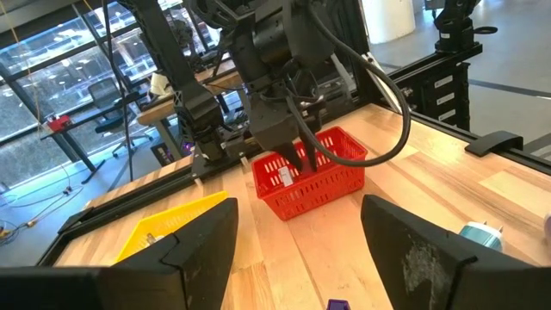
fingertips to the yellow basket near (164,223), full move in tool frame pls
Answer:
left by 182 mm, down by 181 mm, forward by 264 mm
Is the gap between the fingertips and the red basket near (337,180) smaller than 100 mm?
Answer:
nope
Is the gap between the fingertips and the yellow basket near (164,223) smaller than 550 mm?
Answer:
yep
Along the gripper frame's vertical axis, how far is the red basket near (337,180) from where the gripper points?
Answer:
down by 97 mm
